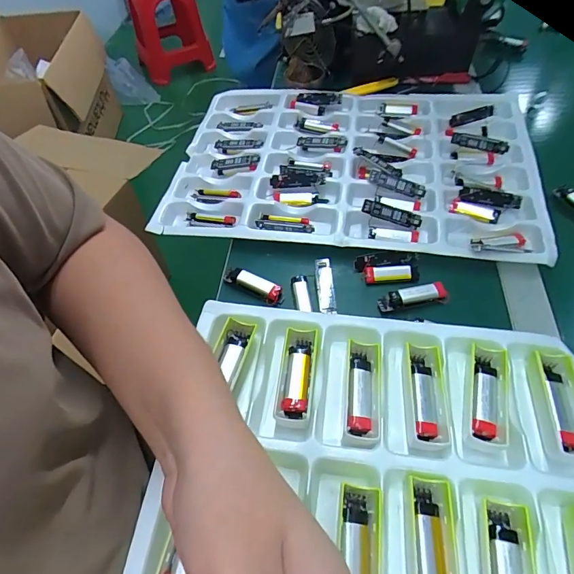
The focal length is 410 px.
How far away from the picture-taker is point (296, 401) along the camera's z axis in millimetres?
315

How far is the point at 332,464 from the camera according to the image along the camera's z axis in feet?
0.966

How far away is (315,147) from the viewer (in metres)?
0.571

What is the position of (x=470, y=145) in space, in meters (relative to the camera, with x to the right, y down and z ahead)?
(0.244, -0.188, 0.542)

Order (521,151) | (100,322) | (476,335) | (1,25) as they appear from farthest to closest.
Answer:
(1,25) > (521,151) > (476,335) > (100,322)

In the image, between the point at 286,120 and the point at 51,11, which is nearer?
the point at 286,120

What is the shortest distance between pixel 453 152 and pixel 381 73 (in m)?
0.206

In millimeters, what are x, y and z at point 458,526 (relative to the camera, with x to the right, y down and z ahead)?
(112, 156, 267)

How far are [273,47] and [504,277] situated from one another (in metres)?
1.397

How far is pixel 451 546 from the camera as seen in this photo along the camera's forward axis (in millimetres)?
257

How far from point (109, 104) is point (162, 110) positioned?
0.280 meters

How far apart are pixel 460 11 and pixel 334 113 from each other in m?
0.246

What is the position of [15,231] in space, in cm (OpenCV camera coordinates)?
(-16.4, -3.4, 24.8)

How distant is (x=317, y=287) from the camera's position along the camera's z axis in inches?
17.24

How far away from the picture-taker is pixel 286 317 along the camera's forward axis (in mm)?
365

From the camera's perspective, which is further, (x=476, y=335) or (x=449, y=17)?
(x=449, y=17)

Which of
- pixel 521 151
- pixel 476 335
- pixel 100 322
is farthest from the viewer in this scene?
pixel 521 151

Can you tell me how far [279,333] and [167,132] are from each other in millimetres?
2093

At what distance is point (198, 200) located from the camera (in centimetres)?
52.4

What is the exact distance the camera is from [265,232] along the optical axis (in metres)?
0.464

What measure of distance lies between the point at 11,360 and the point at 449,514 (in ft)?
0.908

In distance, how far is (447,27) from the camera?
0.638 m

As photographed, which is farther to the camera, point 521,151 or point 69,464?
point 521,151
